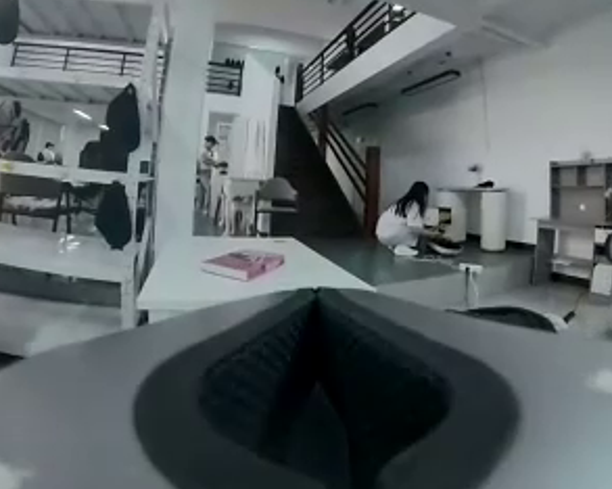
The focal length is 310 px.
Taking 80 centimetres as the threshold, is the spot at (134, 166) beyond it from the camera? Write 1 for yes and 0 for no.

1

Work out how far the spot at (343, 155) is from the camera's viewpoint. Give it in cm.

554.7

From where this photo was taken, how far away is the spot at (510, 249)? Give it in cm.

345.1

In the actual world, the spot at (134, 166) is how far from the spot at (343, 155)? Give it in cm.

472.6

